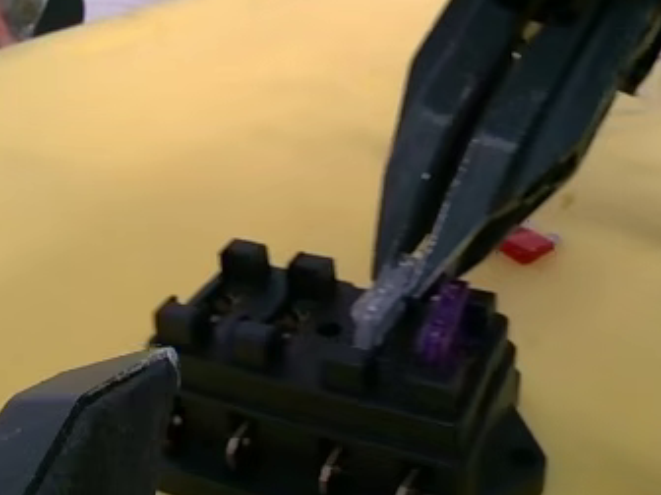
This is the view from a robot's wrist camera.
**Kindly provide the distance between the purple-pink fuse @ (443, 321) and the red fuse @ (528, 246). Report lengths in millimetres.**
~89 mm

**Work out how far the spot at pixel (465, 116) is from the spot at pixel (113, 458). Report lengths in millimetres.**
~91 mm

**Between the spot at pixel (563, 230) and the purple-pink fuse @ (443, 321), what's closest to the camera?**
the purple-pink fuse @ (443, 321)

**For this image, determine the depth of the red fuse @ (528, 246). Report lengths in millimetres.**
~211 mm

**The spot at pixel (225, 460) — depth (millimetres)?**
~142 mm

